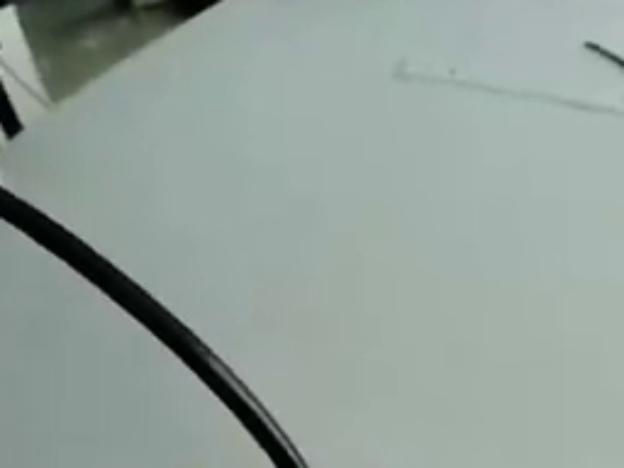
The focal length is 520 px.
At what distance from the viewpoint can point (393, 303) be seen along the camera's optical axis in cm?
31.6

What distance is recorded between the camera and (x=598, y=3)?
28.79 inches

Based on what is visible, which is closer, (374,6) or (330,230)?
(330,230)

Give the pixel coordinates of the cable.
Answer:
(147, 320)

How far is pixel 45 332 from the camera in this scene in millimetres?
334

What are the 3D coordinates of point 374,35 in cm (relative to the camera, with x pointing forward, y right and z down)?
(67.1, 8.6, -27.4)

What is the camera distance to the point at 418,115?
1.599 ft

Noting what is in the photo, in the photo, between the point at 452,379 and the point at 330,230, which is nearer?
the point at 452,379

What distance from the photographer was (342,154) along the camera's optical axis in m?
0.452

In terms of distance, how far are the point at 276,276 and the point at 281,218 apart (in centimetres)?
6.3

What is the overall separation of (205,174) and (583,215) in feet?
1.055

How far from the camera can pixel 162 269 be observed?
37.0cm

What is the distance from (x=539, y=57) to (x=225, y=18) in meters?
0.535

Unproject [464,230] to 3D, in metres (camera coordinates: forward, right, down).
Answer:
(0.357, 0.109, -0.003)

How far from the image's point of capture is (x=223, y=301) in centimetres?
33.8

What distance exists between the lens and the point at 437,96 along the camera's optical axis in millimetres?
514

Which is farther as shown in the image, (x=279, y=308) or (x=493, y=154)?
(x=493, y=154)

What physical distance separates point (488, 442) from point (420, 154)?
10.40 inches
